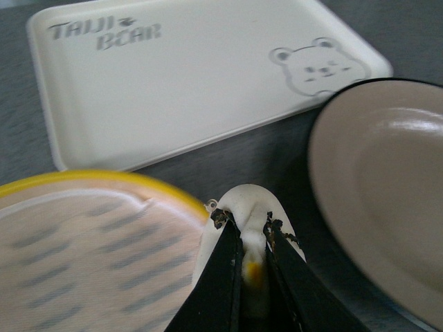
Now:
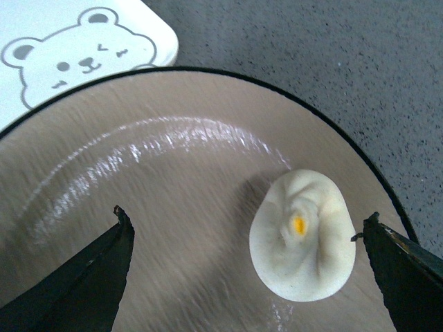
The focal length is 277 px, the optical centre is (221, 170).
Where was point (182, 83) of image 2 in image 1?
[426, 93]
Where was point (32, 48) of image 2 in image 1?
[288, 55]
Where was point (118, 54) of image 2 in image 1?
[343, 69]
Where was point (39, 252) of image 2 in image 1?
[346, 164]
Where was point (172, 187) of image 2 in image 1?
[410, 151]
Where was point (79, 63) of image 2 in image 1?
[320, 69]
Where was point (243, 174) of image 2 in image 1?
out of view
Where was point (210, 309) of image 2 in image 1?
out of view
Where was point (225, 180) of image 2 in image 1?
out of view
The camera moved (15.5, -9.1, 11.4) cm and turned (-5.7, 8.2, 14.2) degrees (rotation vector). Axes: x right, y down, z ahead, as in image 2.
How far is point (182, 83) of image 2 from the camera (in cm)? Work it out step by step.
In image 1: (426, 93)
Lens distortion: small
Without the rotation = (426, 93) rotated by (5.7, -8.2, -14.2) degrees = (351, 29)
Parallax in x = 351 - 182 = 169 px
Pixels from centre = 351 - 221 = 130 px
Depth = (focal length · move right - pixels from centre · move ahead) / parallax = (277 · 15.5 - 130 · 11.4) / 169 = (4293.5 - 1482) / 169 = 2811.5 / 169 = 16.6 cm
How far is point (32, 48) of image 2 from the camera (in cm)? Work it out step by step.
In image 1: (288, 55)
Lens distortion: small
Without the rotation = (288, 55) rotated by (5.7, -8.2, -14.2) degrees = (215, 15)
Parallax in x = 215 - 32 = 183 px
Pixels from centre = 215 - 221 = -6 px
Depth = (focal length · move right - pixels from centre · move ahead) / parallax = (277 · 15.5 - (-6) · 11.4) / 183 = (4293.5 - (-68.4)) / 183 = 4361.9 / 183 = 23.8 cm
